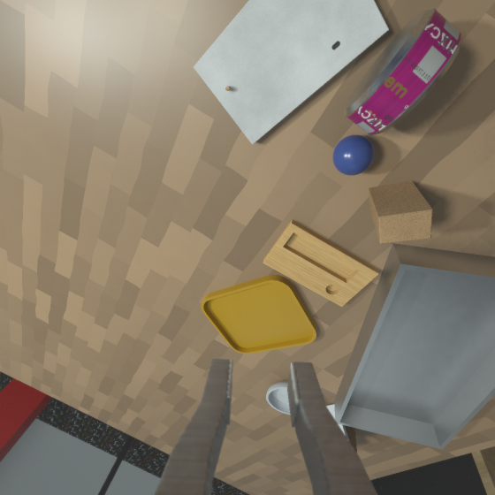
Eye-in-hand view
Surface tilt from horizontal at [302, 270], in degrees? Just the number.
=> 0
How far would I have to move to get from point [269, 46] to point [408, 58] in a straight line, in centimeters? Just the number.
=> 12.8
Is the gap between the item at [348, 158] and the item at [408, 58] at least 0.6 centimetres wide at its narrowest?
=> Yes.
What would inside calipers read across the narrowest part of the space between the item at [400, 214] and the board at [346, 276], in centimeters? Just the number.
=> 6.0
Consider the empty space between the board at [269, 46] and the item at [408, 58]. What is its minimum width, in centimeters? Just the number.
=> 0.8
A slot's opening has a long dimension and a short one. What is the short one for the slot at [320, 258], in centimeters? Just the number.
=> 2.7
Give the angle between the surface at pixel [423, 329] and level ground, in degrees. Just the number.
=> 0
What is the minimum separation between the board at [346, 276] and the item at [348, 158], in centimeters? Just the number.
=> 8.6
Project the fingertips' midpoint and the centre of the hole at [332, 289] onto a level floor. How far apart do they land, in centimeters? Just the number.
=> 15.0
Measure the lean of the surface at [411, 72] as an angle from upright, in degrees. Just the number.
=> 85
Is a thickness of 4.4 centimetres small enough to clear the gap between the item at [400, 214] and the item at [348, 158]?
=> No.
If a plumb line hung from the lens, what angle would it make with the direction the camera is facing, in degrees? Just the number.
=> 36
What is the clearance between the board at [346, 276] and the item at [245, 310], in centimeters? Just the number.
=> 1.1
